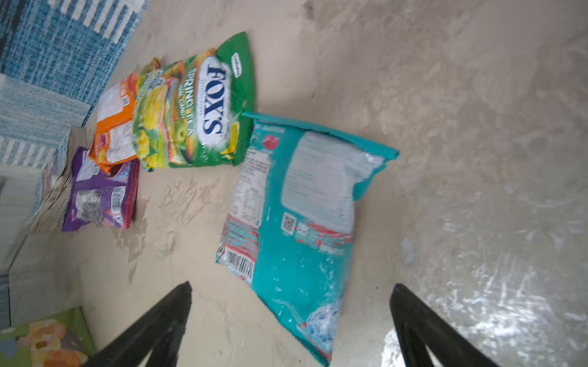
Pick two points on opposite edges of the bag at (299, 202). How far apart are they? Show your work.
True span ≈ 14.0 cm
Edges: (266, 305), (324, 127)
Apparent span = √((324 − 266)² + (305 − 127)²) = 187 px
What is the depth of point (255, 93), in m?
0.219
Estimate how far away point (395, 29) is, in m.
0.161
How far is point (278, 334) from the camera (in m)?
0.180
